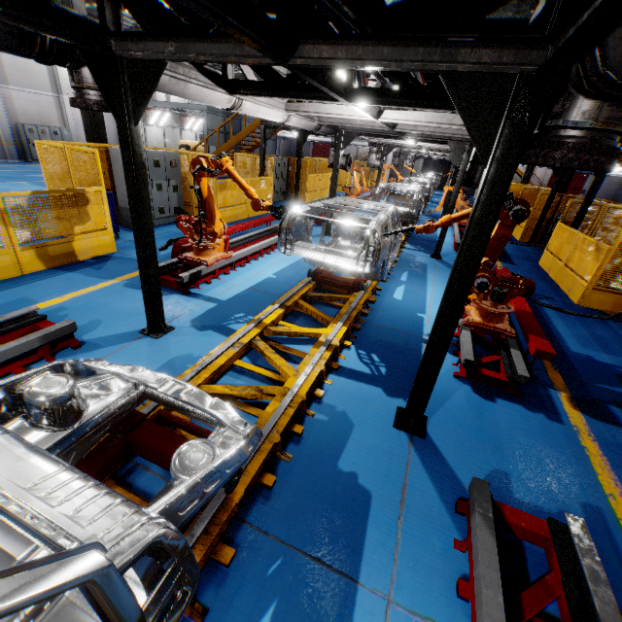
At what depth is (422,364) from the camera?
3279mm

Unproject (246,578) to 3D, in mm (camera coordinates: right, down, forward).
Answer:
(-463, 1919, 2229)

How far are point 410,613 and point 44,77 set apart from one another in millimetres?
30243

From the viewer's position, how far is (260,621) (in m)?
2.04

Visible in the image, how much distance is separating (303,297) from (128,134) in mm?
3768

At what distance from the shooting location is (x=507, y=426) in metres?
3.86

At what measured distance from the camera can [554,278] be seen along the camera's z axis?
9.67m

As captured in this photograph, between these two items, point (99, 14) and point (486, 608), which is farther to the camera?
point (99, 14)

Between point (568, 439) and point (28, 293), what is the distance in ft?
27.7

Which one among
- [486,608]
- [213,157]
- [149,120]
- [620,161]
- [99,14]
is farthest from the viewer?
[149,120]

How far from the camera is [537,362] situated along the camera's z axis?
17.2ft

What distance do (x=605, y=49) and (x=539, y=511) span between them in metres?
3.53

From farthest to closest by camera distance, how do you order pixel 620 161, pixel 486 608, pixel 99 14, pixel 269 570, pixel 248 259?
pixel 620 161, pixel 248 259, pixel 99 14, pixel 269 570, pixel 486 608

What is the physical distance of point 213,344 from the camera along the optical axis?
15.4 feet

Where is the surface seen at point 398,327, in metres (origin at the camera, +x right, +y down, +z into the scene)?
(1.65, 0.30, 5.84)

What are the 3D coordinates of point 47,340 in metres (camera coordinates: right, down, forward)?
(-3.31, 0.37, 3.90)

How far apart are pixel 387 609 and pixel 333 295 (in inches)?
190

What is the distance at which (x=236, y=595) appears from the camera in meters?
2.14

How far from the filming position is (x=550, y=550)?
2.48m

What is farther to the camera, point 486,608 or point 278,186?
point 278,186

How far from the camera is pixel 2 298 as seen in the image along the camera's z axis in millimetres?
5188

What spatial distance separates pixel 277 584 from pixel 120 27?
17.4 ft

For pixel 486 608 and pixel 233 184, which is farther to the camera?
pixel 233 184
